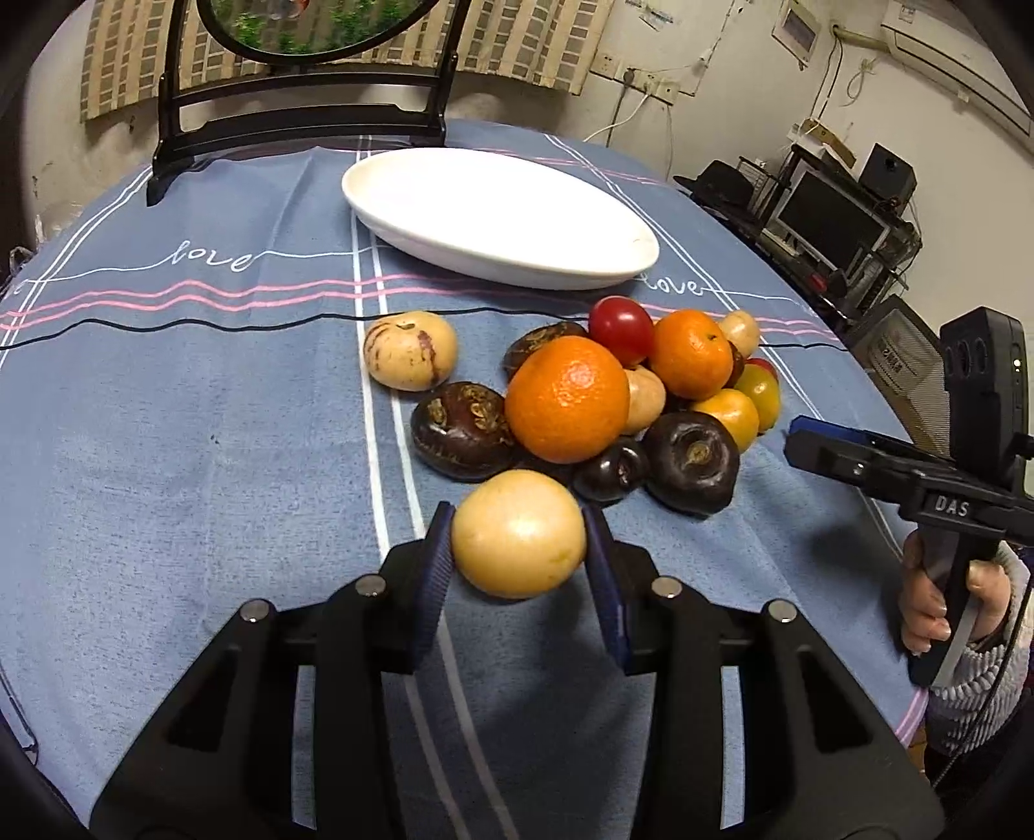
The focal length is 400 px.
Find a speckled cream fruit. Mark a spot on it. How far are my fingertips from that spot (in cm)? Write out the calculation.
Where the fingertips would meet: pixel (515, 512), depth ≈ 13.1 cm
Speckled cream fruit: pixel (411, 351), depth ≈ 15.5 cm
Ahead = object depth - fingertip depth = 15.5 - 13.1 = 2.4 cm
Right of the fingertips ≈ -4.2 cm
Down from the fingertips ≈ -5.8 cm
Distance = √(ahead² + right² + down²) = √(2.4² + (-4.2)² + (-5.8)²) = 7.6 cm
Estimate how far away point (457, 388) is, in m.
0.152
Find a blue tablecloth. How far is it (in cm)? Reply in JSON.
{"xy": [194, 466], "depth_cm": 11.7}
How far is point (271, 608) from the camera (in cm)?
6.4
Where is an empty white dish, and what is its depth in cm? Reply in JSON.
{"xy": [498, 217], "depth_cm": 30.8}
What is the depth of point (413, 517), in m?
0.135
